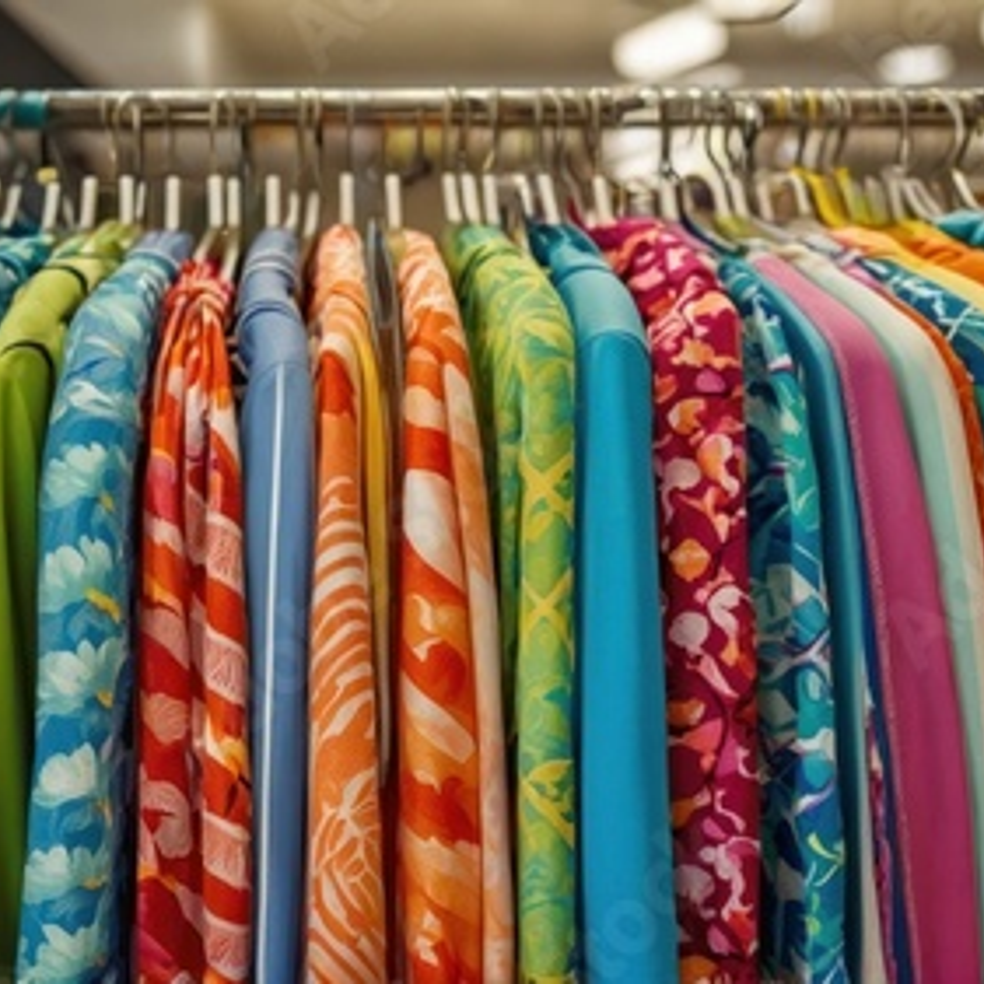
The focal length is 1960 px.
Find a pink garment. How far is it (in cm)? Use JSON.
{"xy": [705, 593], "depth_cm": 149.2}
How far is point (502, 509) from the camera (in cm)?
153.2
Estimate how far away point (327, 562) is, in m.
1.461
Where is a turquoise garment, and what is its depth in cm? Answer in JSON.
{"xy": [89, 625], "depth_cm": 142.6}
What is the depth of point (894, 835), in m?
1.502
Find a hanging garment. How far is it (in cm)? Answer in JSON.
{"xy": [449, 653], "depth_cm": 144.2}
